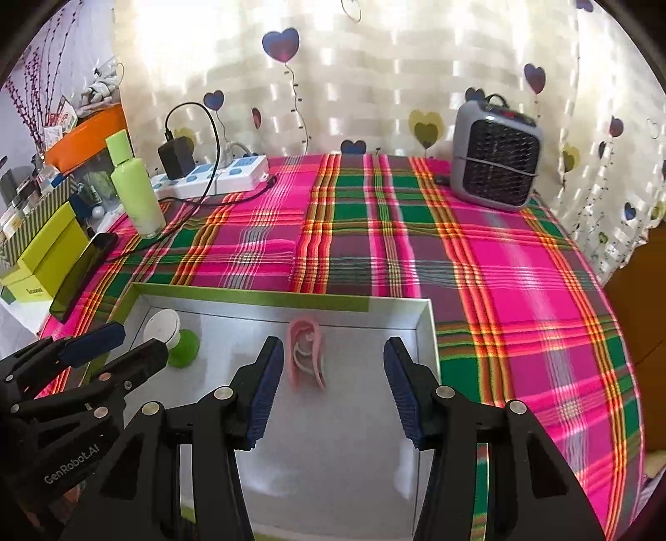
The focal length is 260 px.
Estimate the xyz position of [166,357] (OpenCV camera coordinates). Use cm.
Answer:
(-9.6, 4.5, 12.2)

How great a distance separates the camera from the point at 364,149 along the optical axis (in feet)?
1.324

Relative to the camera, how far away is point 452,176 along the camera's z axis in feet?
0.904

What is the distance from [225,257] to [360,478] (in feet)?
0.724

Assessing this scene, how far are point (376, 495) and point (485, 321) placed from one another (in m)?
0.147

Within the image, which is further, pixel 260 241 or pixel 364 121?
pixel 364 121

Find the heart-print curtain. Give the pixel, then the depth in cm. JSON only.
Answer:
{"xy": [375, 63], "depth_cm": 30.0}

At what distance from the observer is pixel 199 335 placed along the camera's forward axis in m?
0.179

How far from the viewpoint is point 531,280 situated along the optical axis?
19.4 centimetres

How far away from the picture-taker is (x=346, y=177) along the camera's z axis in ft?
1.109

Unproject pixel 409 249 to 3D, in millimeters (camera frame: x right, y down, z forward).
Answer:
(72, -28, 230)

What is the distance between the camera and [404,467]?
11.2cm

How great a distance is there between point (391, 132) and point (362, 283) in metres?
0.338

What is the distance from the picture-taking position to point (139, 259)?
0.836ft

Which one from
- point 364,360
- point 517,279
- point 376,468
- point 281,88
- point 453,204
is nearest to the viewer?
point 376,468

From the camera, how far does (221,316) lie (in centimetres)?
19.0

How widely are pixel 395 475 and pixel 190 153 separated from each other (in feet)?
1.583

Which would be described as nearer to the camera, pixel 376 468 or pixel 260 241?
pixel 376 468
